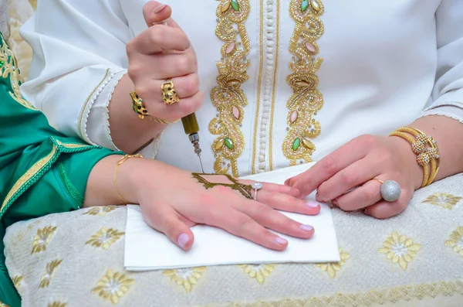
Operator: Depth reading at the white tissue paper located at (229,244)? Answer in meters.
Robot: Approx. 0.58 metres
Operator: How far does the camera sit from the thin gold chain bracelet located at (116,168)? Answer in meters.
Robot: Approx. 0.67 metres
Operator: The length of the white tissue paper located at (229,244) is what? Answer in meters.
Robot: Approx. 0.18 metres
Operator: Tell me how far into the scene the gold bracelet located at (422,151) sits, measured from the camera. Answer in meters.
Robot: Approx. 0.65 metres
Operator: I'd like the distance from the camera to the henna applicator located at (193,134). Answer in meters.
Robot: Approx. 0.66 metres
